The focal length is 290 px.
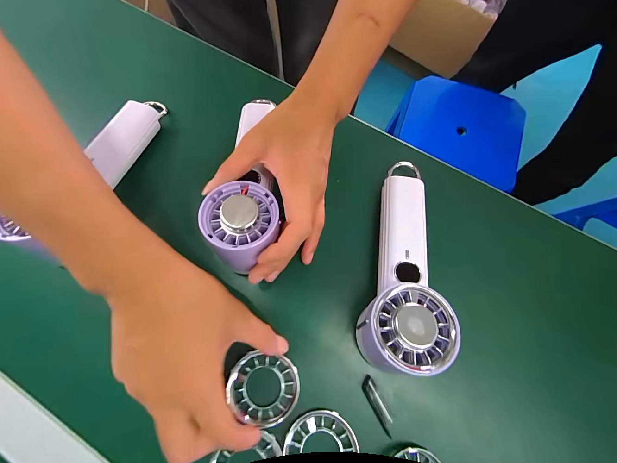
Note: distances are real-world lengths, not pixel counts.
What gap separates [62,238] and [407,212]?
0.847 feet

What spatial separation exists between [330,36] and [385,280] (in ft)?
0.730

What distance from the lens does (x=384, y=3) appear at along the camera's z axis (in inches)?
9.36

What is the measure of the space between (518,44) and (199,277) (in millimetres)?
788

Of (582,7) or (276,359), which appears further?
(582,7)

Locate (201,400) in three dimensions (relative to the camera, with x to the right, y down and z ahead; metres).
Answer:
(-0.067, 0.107, 0.181)

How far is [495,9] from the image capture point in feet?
4.050

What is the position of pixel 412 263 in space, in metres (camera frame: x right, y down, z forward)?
(0.090, 0.028, 0.247)

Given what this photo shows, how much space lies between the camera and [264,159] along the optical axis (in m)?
0.244

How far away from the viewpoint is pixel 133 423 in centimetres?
30.1

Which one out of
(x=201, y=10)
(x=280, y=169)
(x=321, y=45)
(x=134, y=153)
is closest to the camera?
(x=280, y=169)

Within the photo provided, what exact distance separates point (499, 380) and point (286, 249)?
1.651 feet

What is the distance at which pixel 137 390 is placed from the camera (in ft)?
0.604

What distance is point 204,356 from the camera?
186mm

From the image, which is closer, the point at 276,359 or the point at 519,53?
the point at 276,359

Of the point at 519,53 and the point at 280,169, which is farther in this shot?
the point at 519,53

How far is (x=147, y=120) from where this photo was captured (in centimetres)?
30.3

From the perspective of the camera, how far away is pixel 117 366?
0.196m

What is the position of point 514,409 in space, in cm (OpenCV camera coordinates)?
(32.8, 28.3, 45.6)

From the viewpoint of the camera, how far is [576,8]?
0.512 metres

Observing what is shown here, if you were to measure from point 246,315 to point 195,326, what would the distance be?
0.040 metres

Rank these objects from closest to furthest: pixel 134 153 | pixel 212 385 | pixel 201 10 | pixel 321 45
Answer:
pixel 212 385
pixel 321 45
pixel 134 153
pixel 201 10

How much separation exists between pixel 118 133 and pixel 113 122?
1.7cm
